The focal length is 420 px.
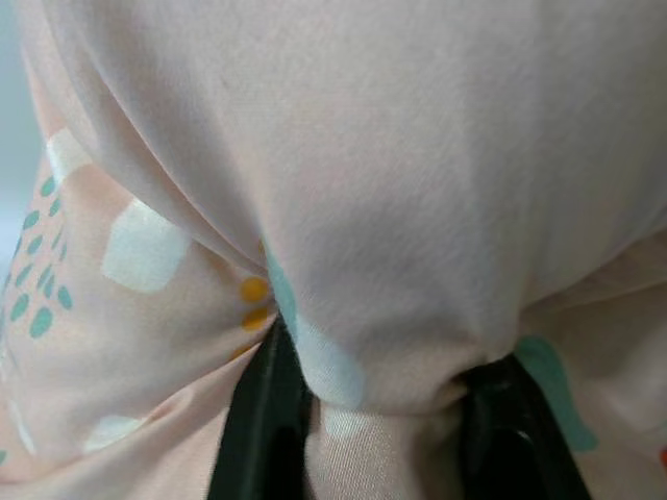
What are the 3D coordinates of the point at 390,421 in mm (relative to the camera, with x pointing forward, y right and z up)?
(69, 9, -28)

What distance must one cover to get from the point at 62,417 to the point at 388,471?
100 mm

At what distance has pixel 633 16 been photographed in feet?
0.211

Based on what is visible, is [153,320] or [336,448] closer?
[336,448]

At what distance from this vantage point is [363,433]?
0.069 meters

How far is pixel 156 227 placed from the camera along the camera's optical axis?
0.302ft

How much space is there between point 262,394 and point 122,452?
0.197 feet

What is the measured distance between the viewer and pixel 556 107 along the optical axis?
7.0cm

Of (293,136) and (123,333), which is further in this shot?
(123,333)

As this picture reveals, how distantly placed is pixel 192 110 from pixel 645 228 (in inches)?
2.93

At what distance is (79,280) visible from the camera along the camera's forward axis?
106 millimetres

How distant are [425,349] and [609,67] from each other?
55 mm

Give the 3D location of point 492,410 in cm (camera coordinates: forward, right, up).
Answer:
(6.6, 2.5, -2.6)

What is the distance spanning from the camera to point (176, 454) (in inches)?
3.76

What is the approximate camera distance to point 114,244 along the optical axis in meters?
0.099

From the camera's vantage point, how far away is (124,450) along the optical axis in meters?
0.102

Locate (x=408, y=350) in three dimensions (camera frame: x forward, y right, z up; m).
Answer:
(0.066, 0.012, -0.016)

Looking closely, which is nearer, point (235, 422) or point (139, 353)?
point (235, 422)

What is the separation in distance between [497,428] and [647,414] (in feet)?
0.243

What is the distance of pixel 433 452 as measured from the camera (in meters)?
0.071

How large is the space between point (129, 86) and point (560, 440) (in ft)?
0.277
